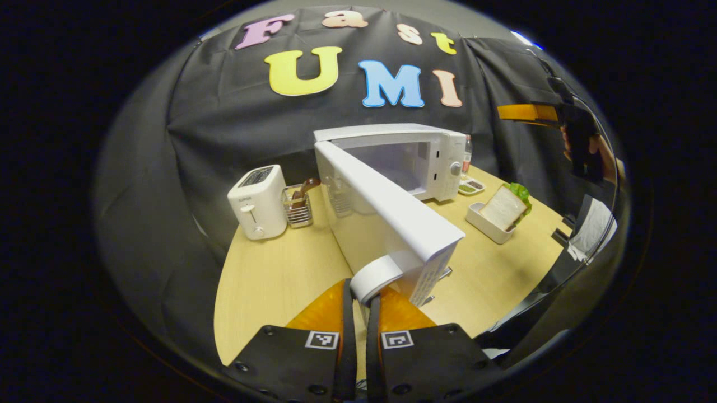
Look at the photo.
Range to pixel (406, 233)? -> About 4.0 inches.
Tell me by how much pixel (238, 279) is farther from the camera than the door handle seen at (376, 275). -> About 8.5 inches.
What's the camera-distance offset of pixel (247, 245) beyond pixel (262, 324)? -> Approximately 8.3 inches.
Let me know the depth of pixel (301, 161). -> Maybe 28.3 inches.
